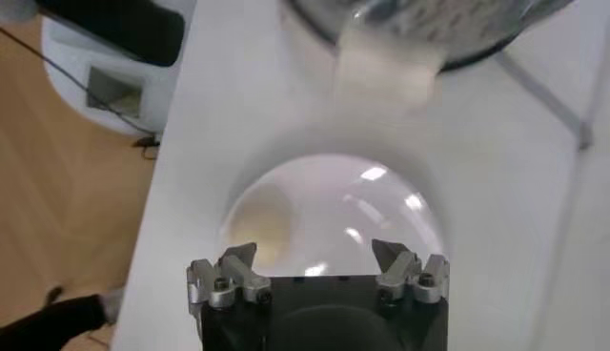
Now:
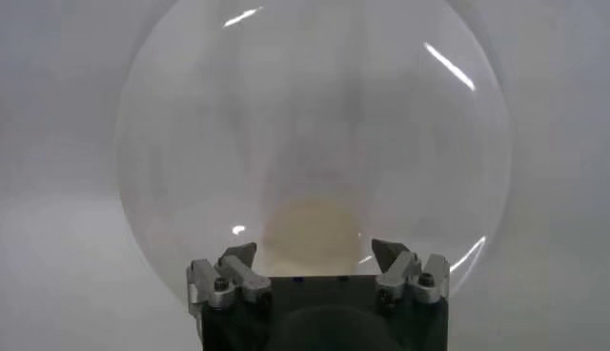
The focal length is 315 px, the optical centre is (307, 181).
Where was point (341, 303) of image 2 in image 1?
on the gripper
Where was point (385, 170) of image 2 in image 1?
hidden
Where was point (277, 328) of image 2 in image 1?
on the gripper
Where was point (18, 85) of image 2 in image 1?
[169, 184]
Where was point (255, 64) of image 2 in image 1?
[307, 207]
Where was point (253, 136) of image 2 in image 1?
[294, 247]
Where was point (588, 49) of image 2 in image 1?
[506, 241]
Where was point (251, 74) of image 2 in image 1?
[303, 212]
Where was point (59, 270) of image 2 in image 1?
[162, 296]
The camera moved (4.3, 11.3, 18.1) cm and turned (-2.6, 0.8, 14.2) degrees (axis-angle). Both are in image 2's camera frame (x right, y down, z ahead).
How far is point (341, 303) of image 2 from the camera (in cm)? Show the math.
Same point in image 1: it moves with the camera, so can't triangulate
Depth ≈ 15.0 cm
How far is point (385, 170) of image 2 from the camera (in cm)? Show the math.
Same point in image 1: hidden, so can't triangulate
Depth ≈ 27.1 cm
